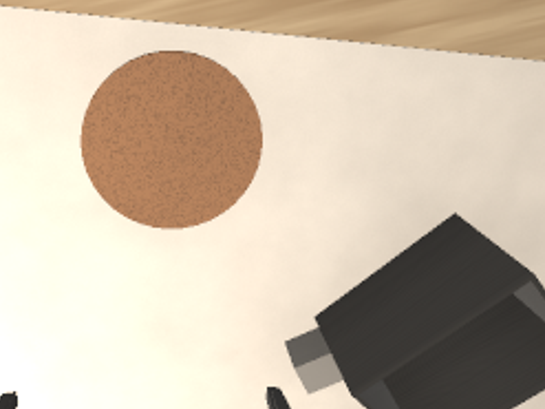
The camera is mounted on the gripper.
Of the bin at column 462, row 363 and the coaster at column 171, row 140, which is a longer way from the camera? the bin
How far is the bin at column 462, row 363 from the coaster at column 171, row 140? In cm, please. 20.8 cm
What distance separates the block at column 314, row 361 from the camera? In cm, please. 28.0 cm
